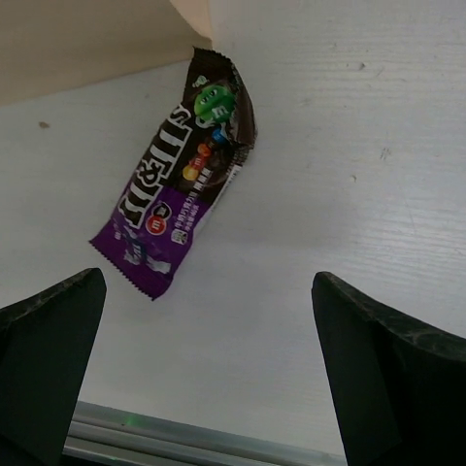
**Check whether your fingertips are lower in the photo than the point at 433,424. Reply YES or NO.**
NO.

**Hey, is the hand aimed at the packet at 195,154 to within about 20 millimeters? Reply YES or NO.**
YES

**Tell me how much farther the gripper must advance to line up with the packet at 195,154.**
Looks like 82 millimeters.

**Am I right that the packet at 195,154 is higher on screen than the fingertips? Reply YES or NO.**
YES.

